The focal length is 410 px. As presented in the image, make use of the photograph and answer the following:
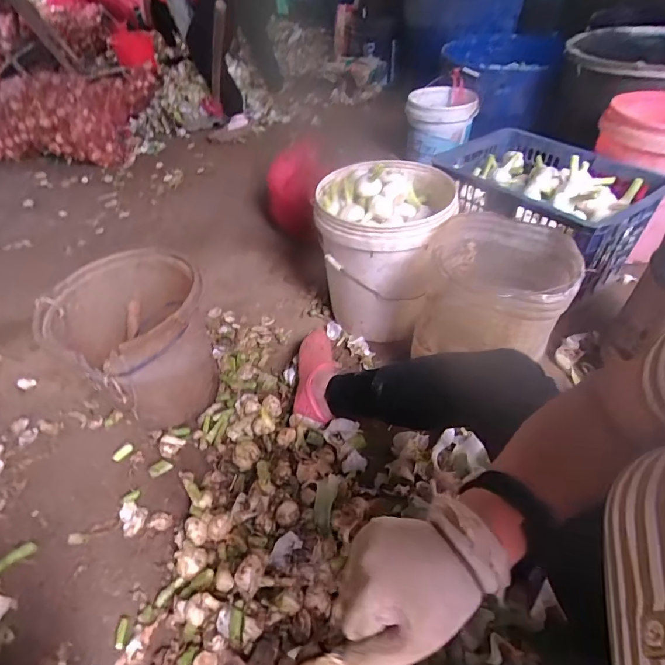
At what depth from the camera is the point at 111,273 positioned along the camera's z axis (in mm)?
832

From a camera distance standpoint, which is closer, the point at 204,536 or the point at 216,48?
the point at 204,536

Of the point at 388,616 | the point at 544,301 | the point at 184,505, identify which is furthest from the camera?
the point at 184,505

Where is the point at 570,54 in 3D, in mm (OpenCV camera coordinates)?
(766, -896, 1330)

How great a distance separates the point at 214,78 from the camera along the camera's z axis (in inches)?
67.80

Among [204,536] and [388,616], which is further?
[204,536]

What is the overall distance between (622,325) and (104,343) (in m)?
1.087

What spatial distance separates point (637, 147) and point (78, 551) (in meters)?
1.496

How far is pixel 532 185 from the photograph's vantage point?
1.123 m

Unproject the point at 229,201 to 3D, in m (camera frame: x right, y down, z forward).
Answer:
(-0.444, -0.566, 1.791)

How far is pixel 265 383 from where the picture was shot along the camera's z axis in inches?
37.22

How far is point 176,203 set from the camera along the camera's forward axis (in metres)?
1.661

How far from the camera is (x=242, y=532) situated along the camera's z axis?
68.1cm

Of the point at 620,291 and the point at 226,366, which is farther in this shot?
the point at 620,291

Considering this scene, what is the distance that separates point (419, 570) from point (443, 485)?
473 millimetres

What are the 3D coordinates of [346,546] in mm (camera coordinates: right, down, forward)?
(21, 332, 640)

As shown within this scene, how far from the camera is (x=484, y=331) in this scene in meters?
0.727

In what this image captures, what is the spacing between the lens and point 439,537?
31.5cm

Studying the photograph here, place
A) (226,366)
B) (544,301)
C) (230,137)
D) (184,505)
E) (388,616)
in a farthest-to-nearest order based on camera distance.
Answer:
(230,137) → (226,366) → (184,505) → (544,301) → (388,616)

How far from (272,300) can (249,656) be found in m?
0.816

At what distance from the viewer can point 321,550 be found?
0.662 m

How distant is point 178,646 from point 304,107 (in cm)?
216.2

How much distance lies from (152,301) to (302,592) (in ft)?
2.111
